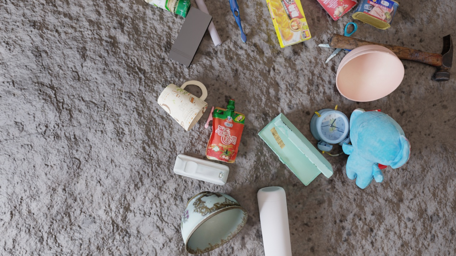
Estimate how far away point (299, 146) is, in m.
0.769
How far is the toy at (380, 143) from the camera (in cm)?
72.6
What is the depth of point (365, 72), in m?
0.751
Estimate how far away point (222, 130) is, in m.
0.777
